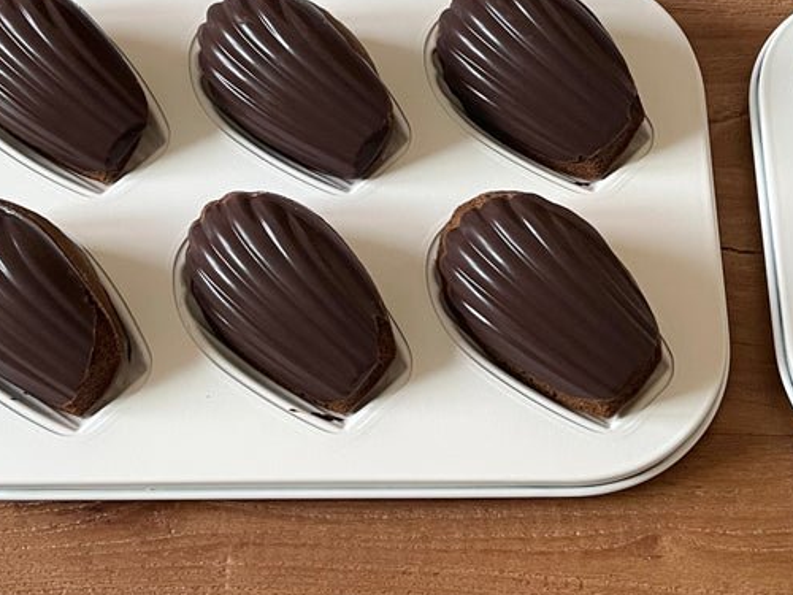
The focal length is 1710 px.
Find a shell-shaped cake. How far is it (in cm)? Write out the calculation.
Position in the image: (547, 300)
Opposite edges: (455, 211), (638, 391)
Apparent span = sqrt((638 - 455)^2 + (391 - 211)^2) = 257 px
Actual span: about 7.0 cm
Depth = focal length * actual span / apparent span = 1710 * 7.0 / 257 = 46.6 cm
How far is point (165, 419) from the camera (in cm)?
47.4
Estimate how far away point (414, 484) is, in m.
0.472
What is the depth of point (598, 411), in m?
0.472
